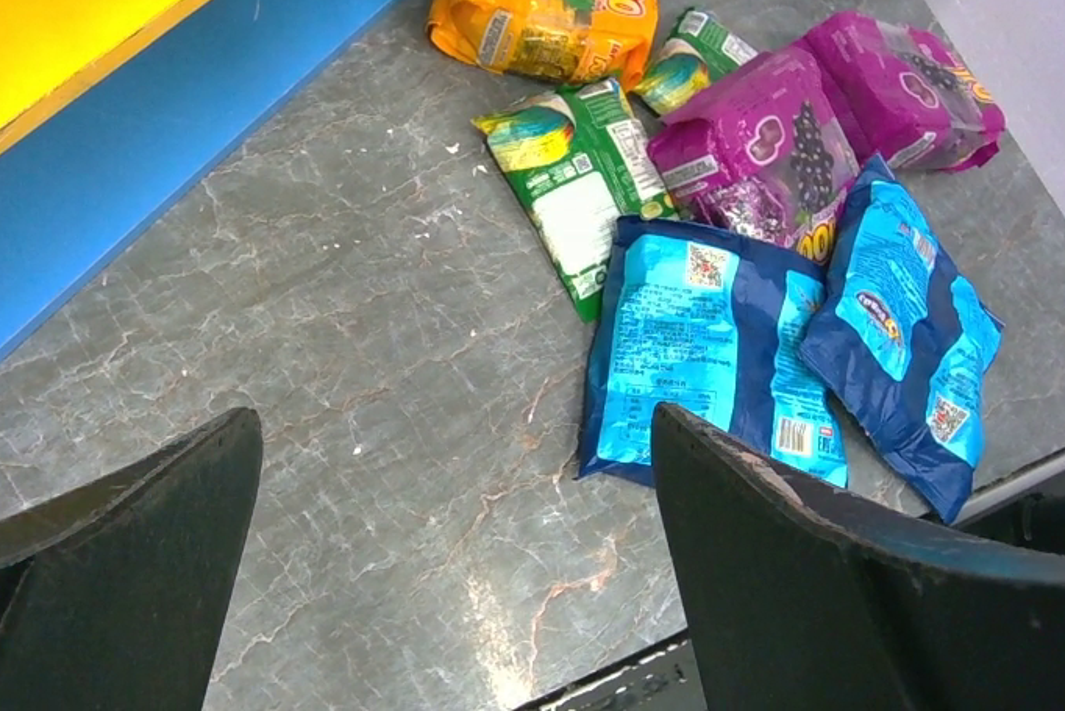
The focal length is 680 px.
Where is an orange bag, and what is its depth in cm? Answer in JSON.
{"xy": [550, 19], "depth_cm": 47.8}
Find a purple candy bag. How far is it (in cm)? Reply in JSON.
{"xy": [751, 157], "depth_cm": 45.2}
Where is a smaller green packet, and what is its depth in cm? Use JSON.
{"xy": [569, 141], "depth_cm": 47.1}
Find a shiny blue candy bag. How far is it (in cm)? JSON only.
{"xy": [711, 296], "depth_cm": 43.1}
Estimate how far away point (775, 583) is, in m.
0.090
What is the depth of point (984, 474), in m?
0.512
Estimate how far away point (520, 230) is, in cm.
47.4
